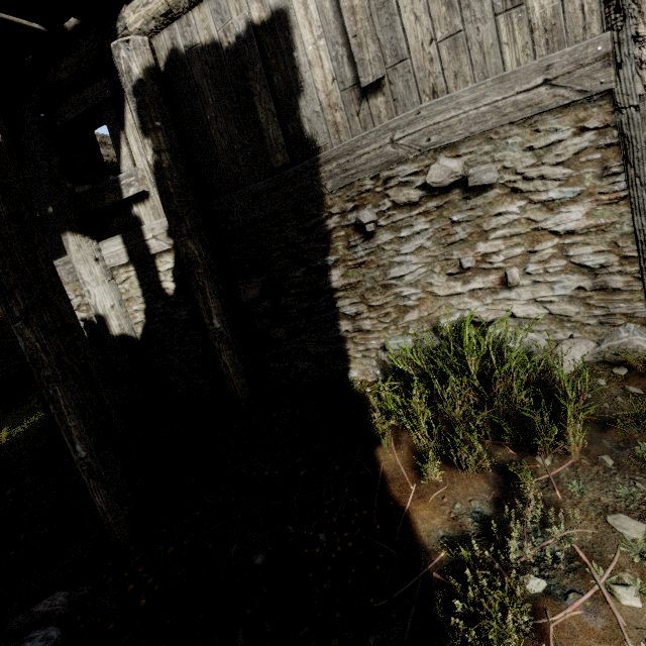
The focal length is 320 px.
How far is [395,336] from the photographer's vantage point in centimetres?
398

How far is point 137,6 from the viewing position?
3.84 metres

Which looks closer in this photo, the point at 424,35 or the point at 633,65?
the point at 633,65

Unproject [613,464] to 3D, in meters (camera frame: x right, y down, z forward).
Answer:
(2.01, 0.98, 2.24)

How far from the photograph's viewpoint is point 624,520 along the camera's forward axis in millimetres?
1896

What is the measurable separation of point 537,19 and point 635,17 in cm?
68

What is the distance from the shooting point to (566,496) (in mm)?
2154

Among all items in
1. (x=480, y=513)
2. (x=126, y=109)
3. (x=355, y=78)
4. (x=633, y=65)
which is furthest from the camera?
(x=126, y=109)

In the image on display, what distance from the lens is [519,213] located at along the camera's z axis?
318 centimetres

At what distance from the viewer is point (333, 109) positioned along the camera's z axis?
3.46 meters

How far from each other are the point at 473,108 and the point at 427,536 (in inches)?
143

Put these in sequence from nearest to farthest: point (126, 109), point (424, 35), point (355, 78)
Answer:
point (424, 35), point (355, 78), point (126, 109)

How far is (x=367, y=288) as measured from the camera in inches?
155

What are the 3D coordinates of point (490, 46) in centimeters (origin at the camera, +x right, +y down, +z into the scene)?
(149, -247, 289)

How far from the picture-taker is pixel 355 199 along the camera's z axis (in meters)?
3.66

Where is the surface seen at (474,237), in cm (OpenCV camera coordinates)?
(159, -89, 338)

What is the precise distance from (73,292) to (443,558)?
6638 millimetres

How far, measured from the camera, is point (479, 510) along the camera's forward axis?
2.24 metres

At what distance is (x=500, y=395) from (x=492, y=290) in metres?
1.38

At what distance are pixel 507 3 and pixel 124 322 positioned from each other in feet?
19.9

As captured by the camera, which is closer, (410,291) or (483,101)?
(483,101)

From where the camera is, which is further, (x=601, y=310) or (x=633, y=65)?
(x=601, y=310)

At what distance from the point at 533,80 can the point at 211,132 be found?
347cm
